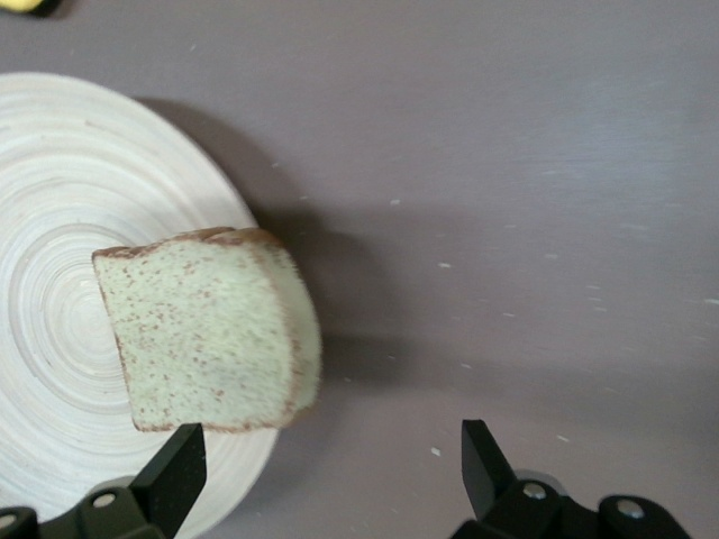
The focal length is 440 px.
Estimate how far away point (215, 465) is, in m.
0.26
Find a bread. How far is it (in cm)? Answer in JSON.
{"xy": [208, 332], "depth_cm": 22.4}
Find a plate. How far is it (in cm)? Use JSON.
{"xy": [57, 257], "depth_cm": 29.0}
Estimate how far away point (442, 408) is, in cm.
26.2
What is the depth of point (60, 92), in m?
0.24
